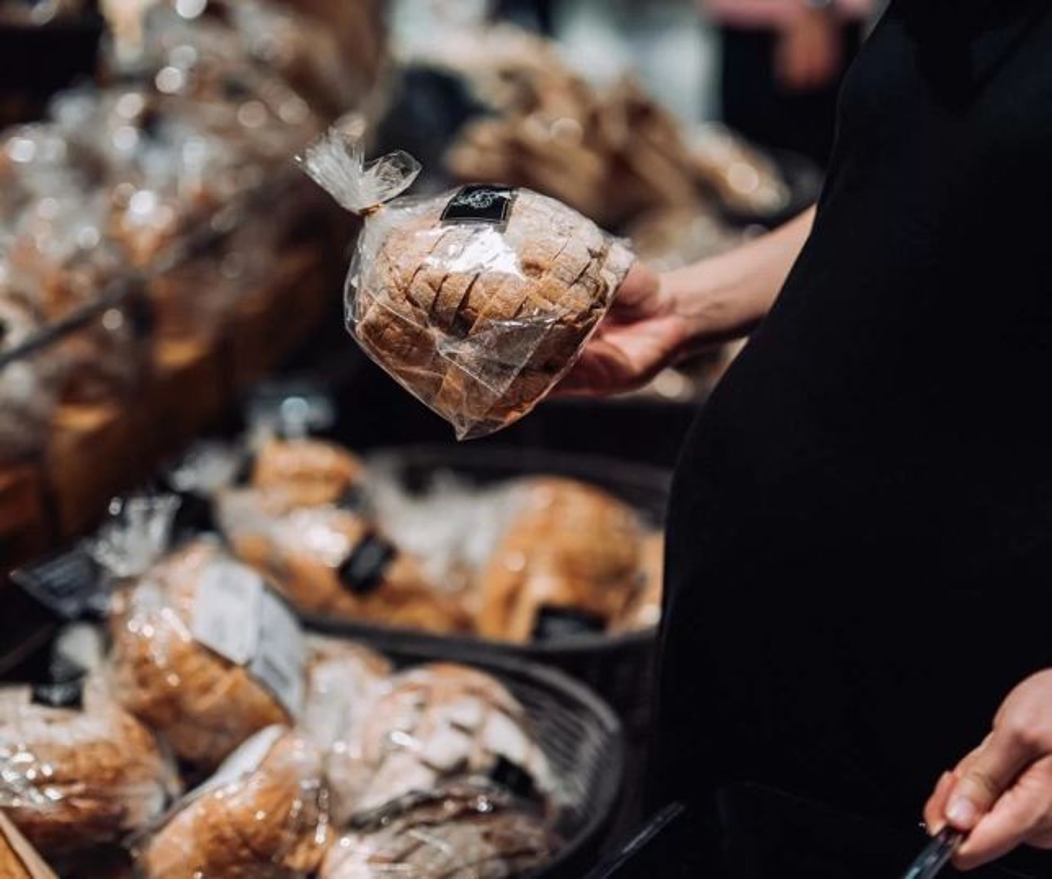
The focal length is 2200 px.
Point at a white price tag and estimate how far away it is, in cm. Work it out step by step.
Position in the image: (281, 654)
Edges: (268, 592), (293, 716)
Span in the image = √((293 - 268)² + (716 - 592)²) = 126 px
Physical span ≈ 9.9 cm
Depth = focal length × physical span / span in the image = 2200 × 9.9 / 126 = 172.9 cm
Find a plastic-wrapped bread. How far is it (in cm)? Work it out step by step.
Position in the image: (469, 286)
Edges: (303, 162), (570, 361)
Span in the image = √((570 - 303)² + (361 - 162)²) = 333 px
Physical span ≈ 21.1 cm
Depth = focal length × physical span / span in the image = 2200 × 21.1 / 333 = 139.4 cm
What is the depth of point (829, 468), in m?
1.40
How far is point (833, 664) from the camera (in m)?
1.43
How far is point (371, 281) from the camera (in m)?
1.40
